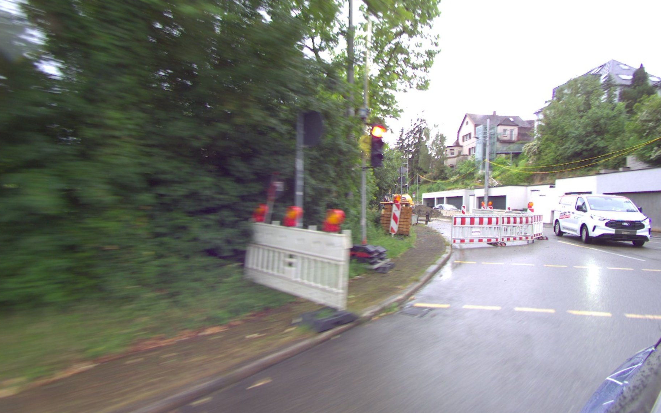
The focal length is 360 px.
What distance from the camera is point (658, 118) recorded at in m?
23.9

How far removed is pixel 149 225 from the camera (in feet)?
15.5

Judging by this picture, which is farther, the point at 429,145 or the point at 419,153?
the point at 419,153

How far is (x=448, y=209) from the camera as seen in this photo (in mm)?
33780

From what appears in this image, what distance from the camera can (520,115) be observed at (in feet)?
222

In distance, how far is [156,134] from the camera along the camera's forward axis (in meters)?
4.82

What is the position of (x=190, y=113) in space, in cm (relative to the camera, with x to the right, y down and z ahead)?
(-214, -137, 547)

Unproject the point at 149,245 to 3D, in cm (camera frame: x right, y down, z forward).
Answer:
(-236, 49, 467)

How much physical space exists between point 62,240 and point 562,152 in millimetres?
42882

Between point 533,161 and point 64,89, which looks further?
point 533,161

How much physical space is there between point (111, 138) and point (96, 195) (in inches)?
27.9

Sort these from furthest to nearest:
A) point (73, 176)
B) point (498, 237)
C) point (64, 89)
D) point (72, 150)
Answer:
point (498, 237) > point (64, 89) > point (72, 150) > point (73, 176)

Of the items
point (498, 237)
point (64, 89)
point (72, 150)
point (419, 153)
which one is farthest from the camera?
point (419, 153)

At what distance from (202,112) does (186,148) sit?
1.81 feet

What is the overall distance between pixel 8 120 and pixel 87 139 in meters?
0.84

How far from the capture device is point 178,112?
18.2 feet

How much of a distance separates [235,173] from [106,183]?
1.74 m

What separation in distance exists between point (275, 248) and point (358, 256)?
2.57m

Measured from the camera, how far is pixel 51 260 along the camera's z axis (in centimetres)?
366

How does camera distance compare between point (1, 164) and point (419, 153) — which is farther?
point (419, 153)

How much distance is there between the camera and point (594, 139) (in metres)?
34.6

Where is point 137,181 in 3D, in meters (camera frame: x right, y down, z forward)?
(-2.44, -0.31, 4.53)

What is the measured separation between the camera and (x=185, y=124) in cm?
470
